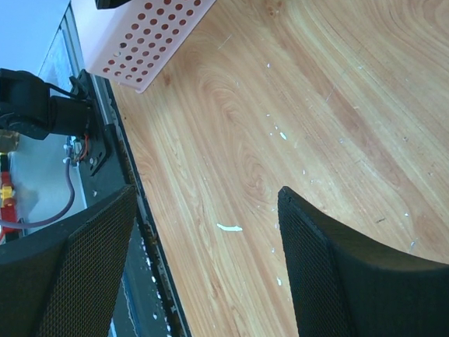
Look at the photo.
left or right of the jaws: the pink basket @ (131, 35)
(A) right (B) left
(B)
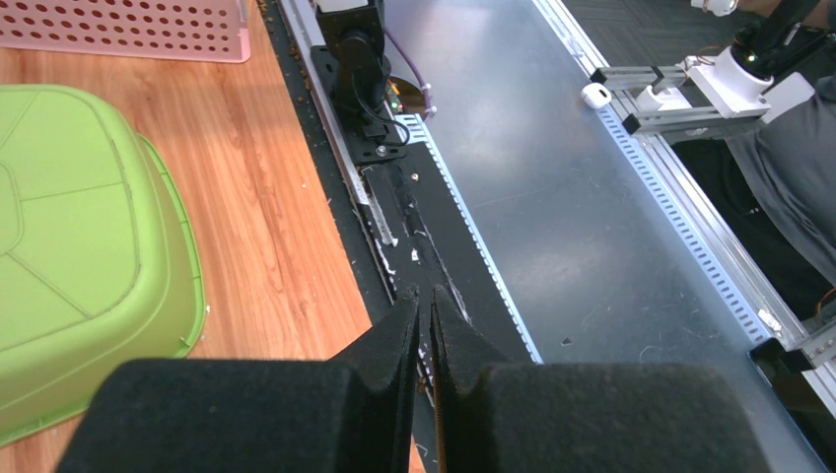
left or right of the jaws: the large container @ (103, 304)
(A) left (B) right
(A)
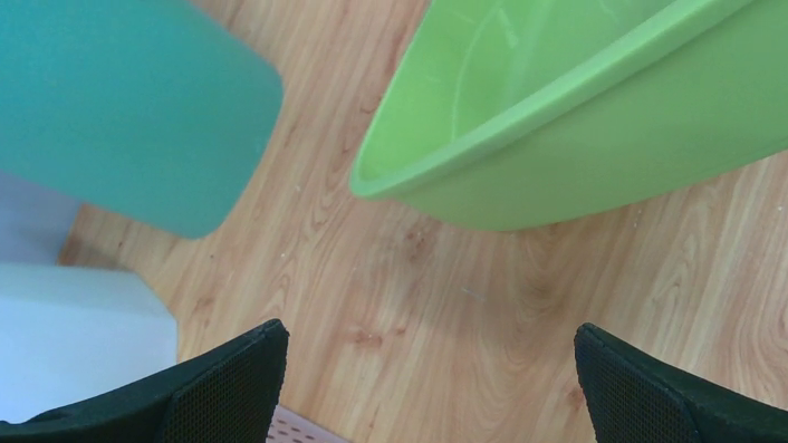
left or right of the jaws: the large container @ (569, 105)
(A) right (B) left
(A)
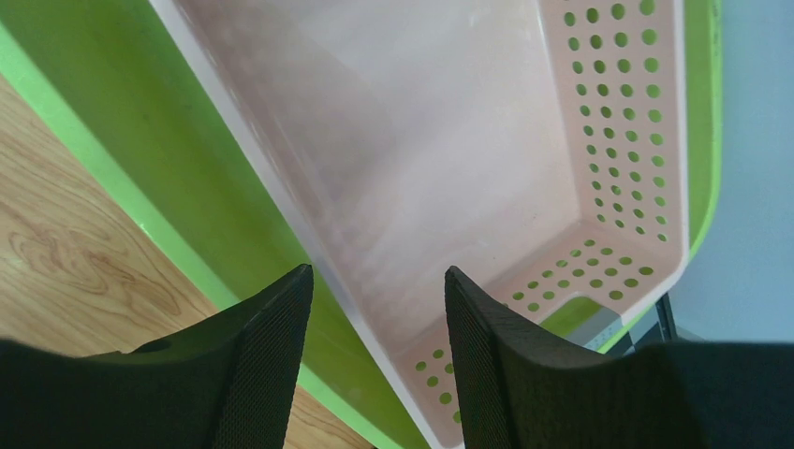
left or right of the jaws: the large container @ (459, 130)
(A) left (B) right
(B)
